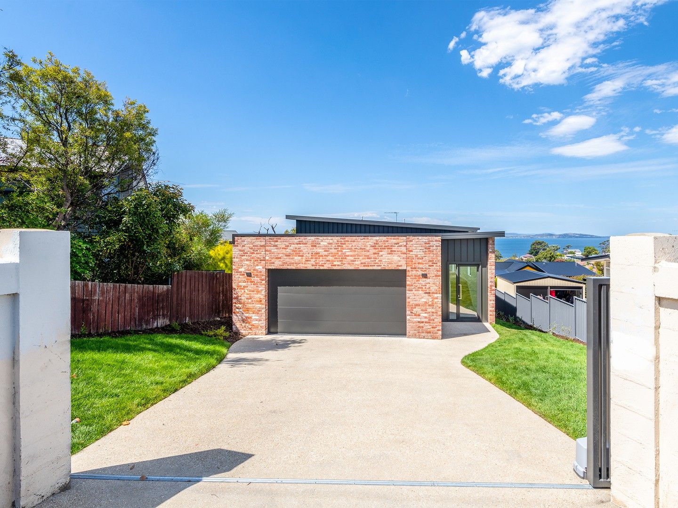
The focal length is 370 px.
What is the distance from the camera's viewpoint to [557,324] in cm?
1287

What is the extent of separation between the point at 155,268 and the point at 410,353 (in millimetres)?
7754

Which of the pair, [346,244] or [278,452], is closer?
[278,452]

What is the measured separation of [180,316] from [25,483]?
8.94 m

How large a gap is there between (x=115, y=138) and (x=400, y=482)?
1314 cm

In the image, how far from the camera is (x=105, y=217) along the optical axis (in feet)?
36.4

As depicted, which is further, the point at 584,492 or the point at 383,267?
the point at 383,267

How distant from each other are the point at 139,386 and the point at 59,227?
7.50m

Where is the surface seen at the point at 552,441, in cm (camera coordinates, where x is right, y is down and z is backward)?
(254, 224, -437)

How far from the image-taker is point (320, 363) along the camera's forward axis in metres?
8.23

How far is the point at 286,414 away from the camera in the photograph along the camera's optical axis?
17.5 ft

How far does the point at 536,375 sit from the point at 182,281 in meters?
9.93

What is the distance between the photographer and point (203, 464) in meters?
3.83

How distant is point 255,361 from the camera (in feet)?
28.0

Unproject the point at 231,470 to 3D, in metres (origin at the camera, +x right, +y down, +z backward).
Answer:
(-1.08, 2.19, -3.71)

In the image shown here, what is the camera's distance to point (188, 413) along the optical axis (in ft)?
17.6

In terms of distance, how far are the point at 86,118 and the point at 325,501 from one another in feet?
43.6

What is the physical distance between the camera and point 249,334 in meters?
11.4

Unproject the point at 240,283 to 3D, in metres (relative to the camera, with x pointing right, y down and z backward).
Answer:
(-3.04, 0.92, -11.33)

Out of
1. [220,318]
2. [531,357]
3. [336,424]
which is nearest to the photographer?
[336,424]

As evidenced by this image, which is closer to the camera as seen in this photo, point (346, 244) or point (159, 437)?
point (159, 437)

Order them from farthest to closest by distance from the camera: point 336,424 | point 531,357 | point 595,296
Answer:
point 531,357 > point 336,424 > point 595,296

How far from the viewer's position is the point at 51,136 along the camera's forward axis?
1141 centimetres
